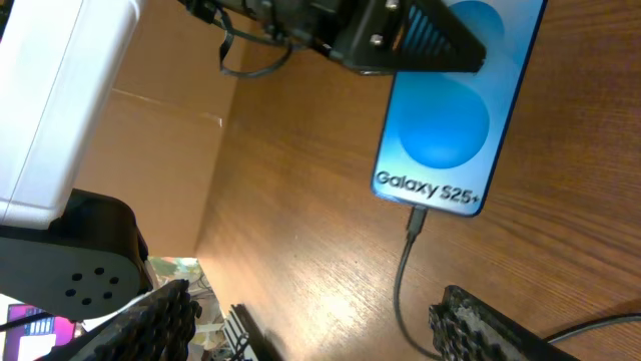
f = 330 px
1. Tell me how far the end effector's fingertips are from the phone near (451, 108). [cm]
about 16.0 centimetres
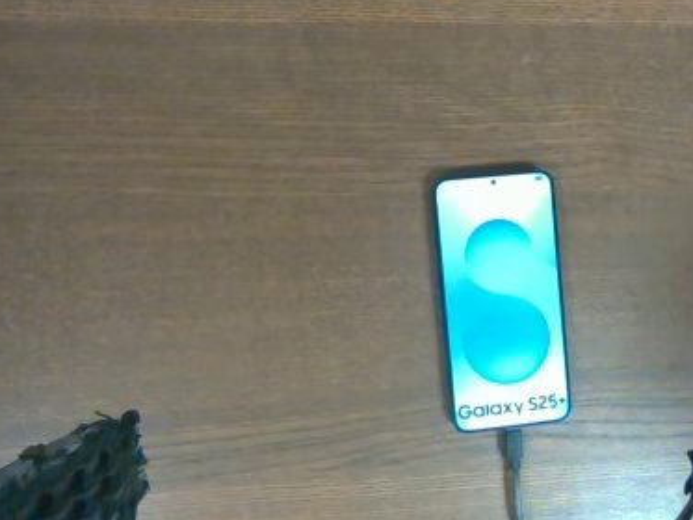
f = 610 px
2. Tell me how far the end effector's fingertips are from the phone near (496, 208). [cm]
about 28.7 centimetres
